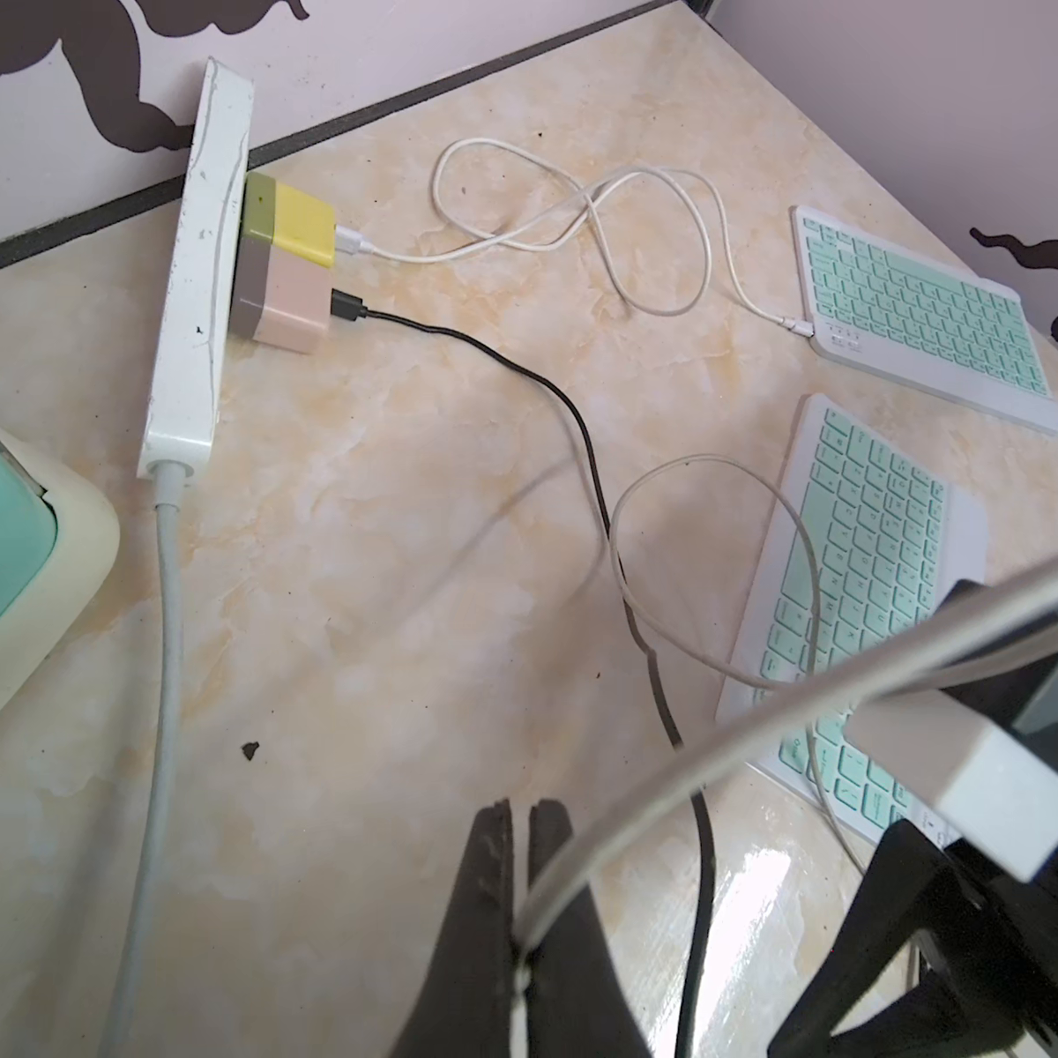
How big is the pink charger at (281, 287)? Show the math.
Actual span ≈ 4.5 cm
Edge pixels: (267, 344), (291, 253)
Span in pixels = √((291 − 267)² + (344 − 253)²) = 94 px
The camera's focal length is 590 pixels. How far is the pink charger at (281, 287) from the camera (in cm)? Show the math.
Distance = focal length × actual span / span in pixels = 590 × 4.5 / 94 = 28.2 cm
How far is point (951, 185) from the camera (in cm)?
60.5
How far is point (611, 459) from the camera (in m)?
0.348
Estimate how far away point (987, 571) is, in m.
0.402
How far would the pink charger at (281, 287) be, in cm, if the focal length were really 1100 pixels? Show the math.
Distance = focal length × actual span / span in pixels = 1100 × 4.5 / 94 = 52.7 cm
